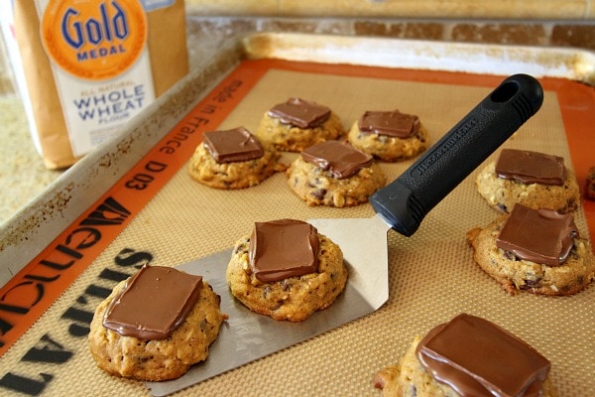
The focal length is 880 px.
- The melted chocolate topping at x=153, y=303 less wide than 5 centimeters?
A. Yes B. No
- A. Yes
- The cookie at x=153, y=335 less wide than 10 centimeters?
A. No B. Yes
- B. Yes
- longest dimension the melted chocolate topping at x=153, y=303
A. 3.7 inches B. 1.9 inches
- B. 1.9 inches
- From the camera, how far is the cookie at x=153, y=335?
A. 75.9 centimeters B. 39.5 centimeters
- B. 39.5 centimeters
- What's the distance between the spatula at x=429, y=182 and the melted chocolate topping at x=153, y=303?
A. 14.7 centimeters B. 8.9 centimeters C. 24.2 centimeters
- A. 14.7 centimeters
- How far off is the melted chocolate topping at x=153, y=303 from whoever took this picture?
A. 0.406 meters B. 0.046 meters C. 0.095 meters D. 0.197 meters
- A. 0.406 meters
